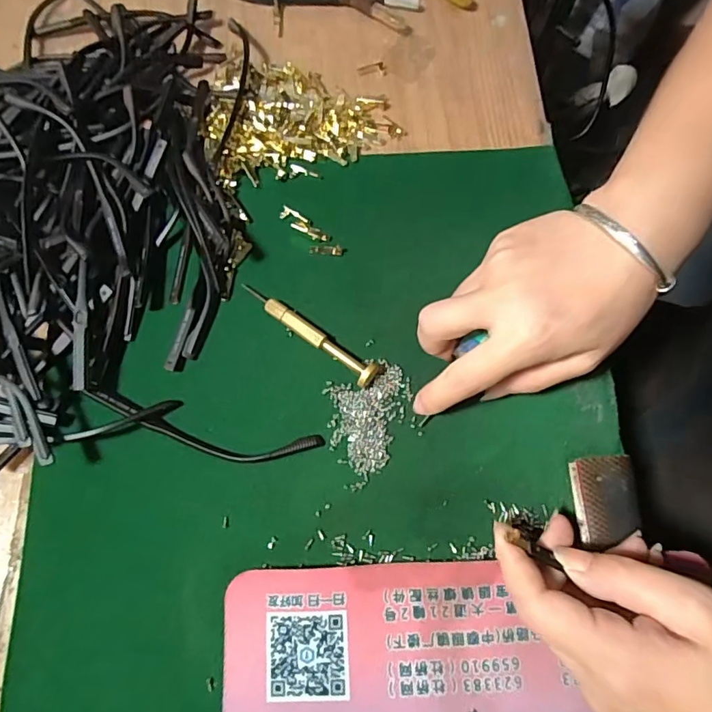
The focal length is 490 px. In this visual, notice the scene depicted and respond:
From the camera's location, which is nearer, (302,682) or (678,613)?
(678,613)

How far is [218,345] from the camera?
0.926 ft

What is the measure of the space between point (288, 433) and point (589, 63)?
1338mm

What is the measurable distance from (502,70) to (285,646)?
1.248 feet

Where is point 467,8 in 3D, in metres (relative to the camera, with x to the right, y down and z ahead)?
(0.080, -0.248, 0.362)

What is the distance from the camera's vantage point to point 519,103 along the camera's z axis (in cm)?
33.9

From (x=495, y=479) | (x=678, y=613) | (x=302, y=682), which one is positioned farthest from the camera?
(x=495, y=479)

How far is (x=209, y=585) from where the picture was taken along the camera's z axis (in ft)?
0.795

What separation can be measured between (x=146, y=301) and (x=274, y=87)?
170 millimetres

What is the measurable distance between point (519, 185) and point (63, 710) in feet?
1.236

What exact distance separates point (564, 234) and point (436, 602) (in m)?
0.186

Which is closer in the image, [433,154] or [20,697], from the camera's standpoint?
[20,697]

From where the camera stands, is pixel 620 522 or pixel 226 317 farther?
pixel 226 317

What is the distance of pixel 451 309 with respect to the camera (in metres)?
0.237

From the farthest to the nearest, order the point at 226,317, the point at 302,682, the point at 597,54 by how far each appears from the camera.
the point at 597,54 > the point at 226,317 > the point at 302,682

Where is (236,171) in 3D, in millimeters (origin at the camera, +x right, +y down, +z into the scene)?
(-75, -116, 314)

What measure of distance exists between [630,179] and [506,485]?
159 mm

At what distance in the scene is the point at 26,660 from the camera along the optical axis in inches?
9.27

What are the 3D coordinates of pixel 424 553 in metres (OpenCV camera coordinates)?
(0.035, 0.101, 0.249)

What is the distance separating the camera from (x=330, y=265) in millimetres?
297

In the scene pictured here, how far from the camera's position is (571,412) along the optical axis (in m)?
0.270

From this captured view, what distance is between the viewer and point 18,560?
24.9 centimetres

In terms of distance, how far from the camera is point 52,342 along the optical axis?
11.11 inches
